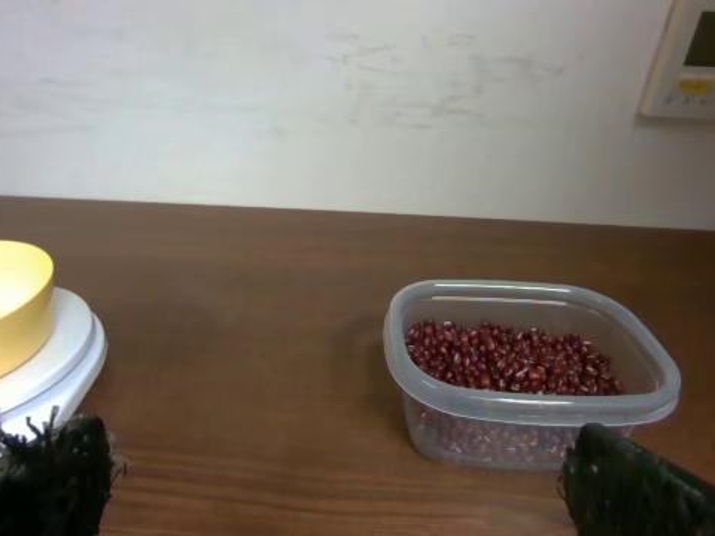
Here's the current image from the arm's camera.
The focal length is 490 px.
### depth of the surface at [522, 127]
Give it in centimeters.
57.7 cm

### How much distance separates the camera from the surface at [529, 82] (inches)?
21.7 in

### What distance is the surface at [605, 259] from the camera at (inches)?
21.7 in

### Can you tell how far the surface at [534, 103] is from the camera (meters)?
0.563 m

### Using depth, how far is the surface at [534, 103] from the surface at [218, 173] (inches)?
15.3 in

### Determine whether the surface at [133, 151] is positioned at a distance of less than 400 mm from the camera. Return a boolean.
False

